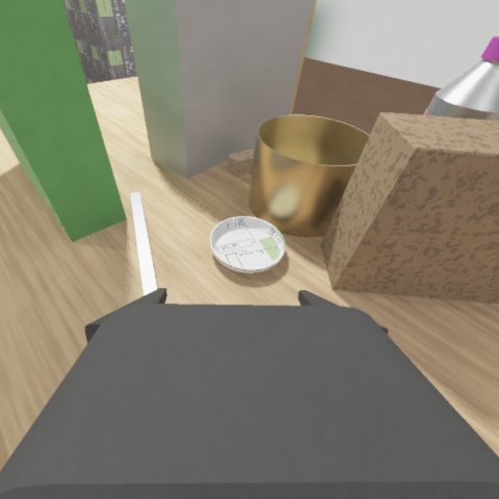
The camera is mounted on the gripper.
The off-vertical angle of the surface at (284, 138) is 0°.
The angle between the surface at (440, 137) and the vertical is 90°.
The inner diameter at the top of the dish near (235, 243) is 61 millimetres.
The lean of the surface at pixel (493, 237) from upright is 0°.
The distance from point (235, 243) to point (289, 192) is 62 millimetres.
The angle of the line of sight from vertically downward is 44°.
